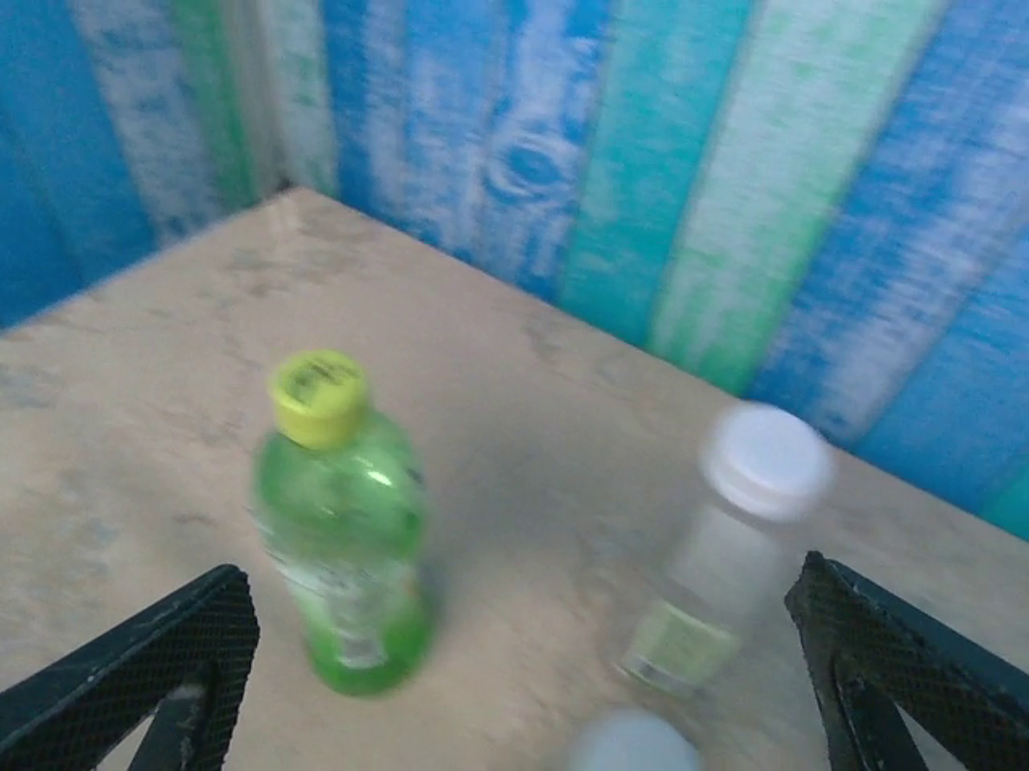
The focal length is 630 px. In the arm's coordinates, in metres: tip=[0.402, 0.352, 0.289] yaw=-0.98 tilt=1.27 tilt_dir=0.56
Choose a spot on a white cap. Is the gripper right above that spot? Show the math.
White cap: at (770, 460)
Spot straight below the gripper: below the image
Error right in the image ≈ 0.094 m
Error up in the image ≈ 0.093 m
Image right, in the arm's axes = (cos(yaw), sin(yaw)) = (cos(-0.98), sin(-0.98)) = (0.557, -0.830)
Image up, in the arm's axes = (-sin(yaw), cos(yaw)) = (0.830, 0.557)
Move = error right × image right + error up × image up = 0.094 × (0.557, -0.830) + 0.093 × (0.830, 0.557) = (0.130, -0.026) m
Goal = tip + move = (0.402, 0.352) + (0.130, -0.026) = (0.532, 0.326) m
Length of the move = √(0.130² + (-0.026)²) = 0.133 m
Lined up (within 0.02 m)? 0.133 ≥ 0.02, so no
